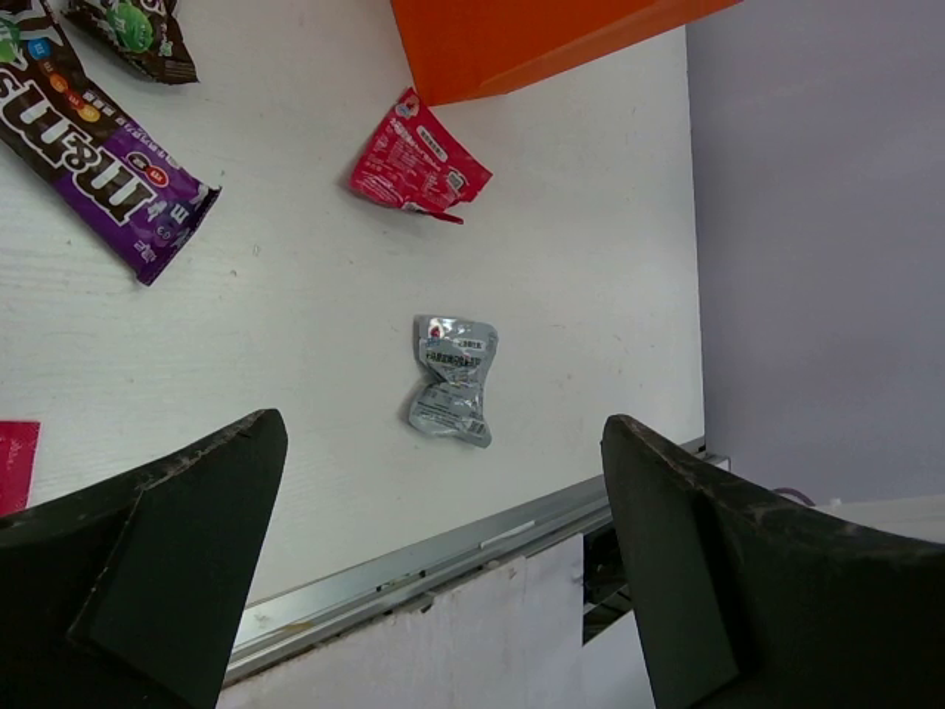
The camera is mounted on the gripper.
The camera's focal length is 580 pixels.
The along-axis distance from the fingertips to the silver packet at (454, 380) works out to 0.176 m.
